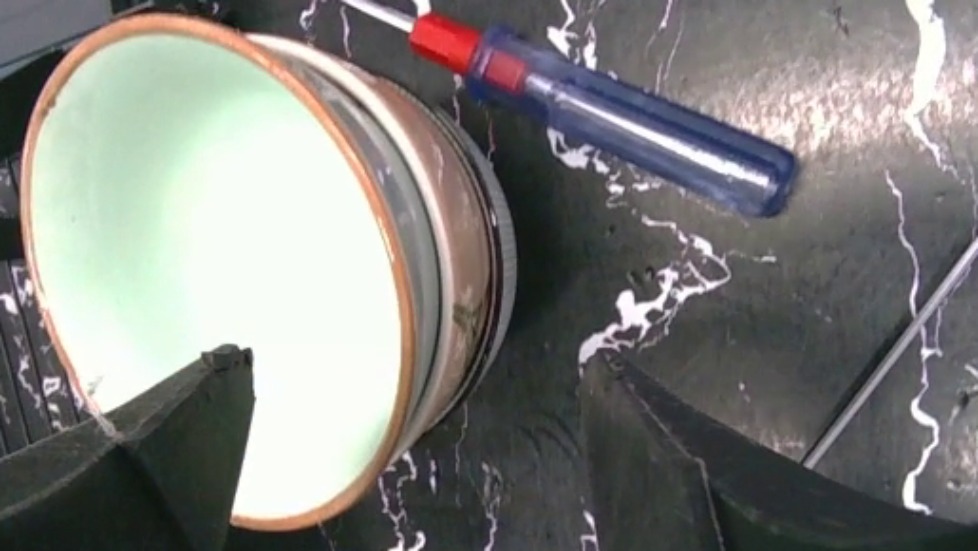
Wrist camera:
(1) How far to the side of the end effector does the screwdriver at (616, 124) lie, in cm?
Solution: right: 5.4 cm
(2) How much left-right adjustment before the fingers are lined up with the mint-green copper-rimmed bowl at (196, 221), in cm?
Solution: left: 5.8 cm
(3) What is the forward (approach-axis) distance from the jaw tips to the mint-green copper-rimmed bowl, in cm?
Solution: 6.4 cm
(4) Looking down the gripper's axis, how far ahead of the tips is the screwdriver, in cm?
Solution: 9.2 cm
